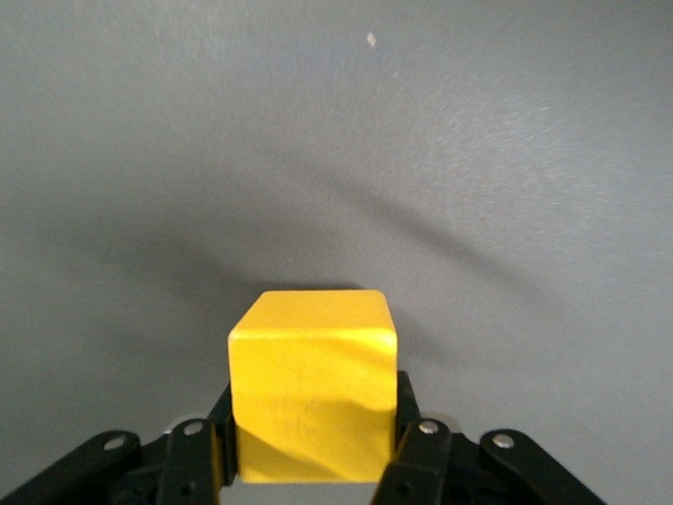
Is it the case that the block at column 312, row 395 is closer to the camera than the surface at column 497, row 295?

yes

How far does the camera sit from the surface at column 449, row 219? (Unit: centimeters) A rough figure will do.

18 centimeters

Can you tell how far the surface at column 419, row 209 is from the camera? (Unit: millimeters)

178 millimeters

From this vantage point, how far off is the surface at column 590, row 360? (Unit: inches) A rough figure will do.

7 inches

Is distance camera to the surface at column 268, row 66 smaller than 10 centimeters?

no

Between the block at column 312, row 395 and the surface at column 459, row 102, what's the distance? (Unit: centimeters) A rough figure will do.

13 centimeters

